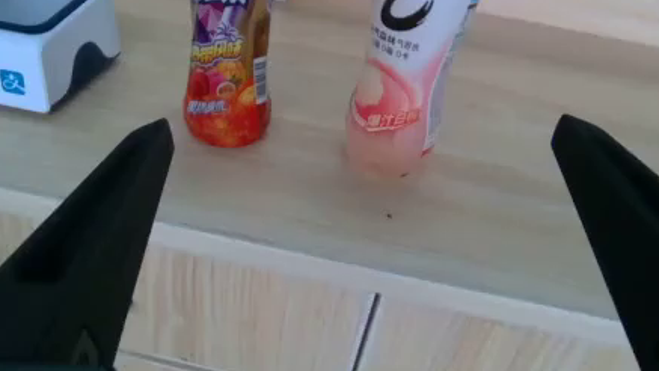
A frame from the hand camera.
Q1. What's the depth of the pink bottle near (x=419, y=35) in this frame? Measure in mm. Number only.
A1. 280

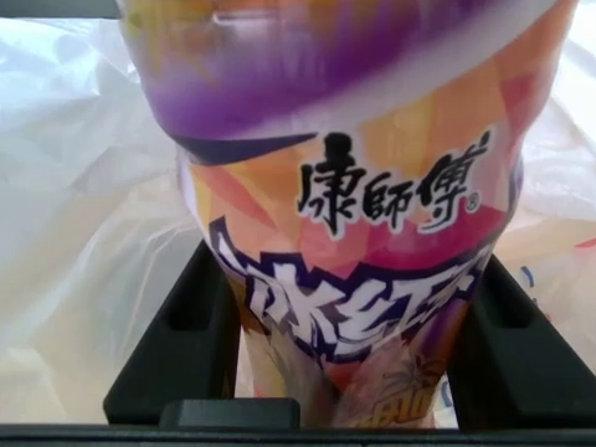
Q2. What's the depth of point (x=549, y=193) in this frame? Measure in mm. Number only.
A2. 157

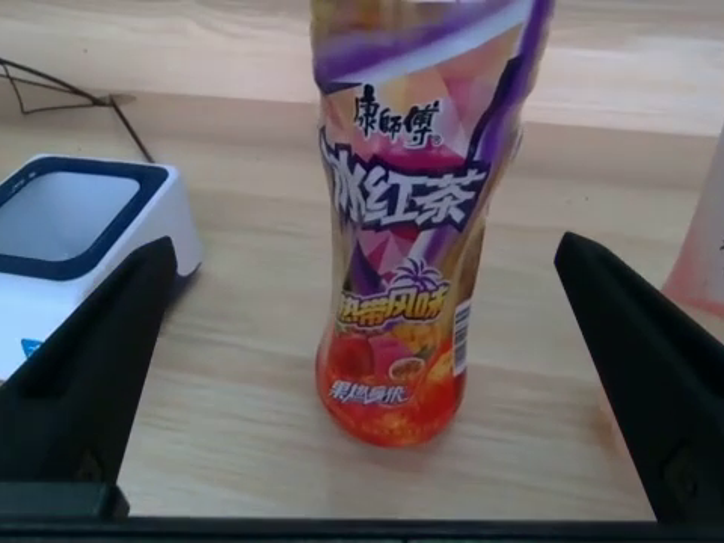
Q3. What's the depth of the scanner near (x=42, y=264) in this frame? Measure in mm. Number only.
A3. 205

